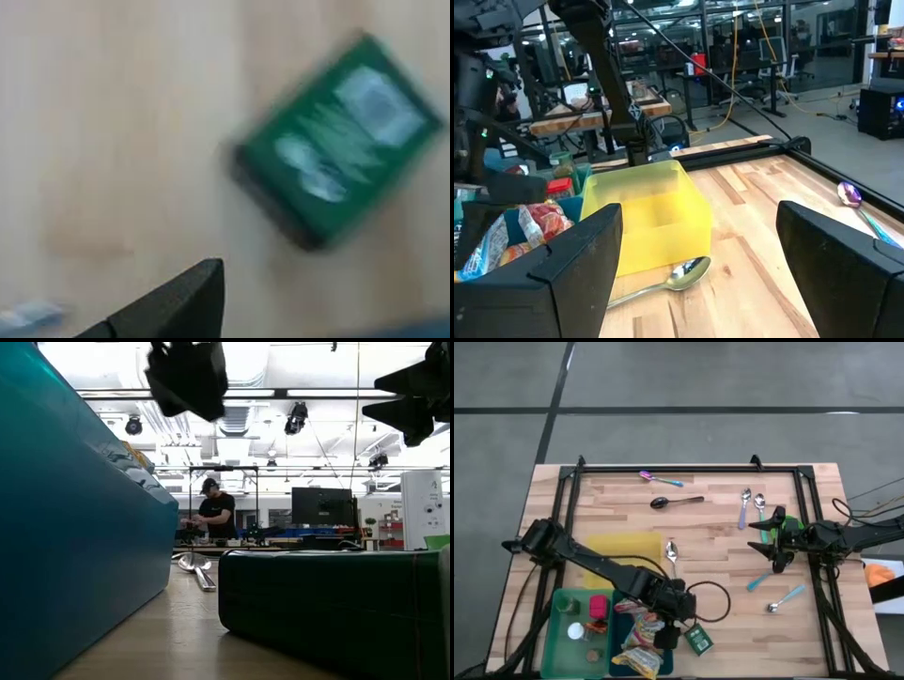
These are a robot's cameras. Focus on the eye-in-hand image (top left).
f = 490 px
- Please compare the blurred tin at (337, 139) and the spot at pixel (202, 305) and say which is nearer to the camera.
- Pretty sure it's the spot at pixel (202, 305).
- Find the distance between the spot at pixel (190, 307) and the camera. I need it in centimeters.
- Looks like 8.5 cm.
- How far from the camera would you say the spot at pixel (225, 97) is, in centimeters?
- That's 22.3 cm.
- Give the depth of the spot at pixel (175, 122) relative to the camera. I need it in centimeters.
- Depth: 22.0 cm.
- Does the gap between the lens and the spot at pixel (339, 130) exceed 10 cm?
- yes
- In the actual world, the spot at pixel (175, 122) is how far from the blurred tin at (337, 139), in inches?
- Looks like 2.8 in.
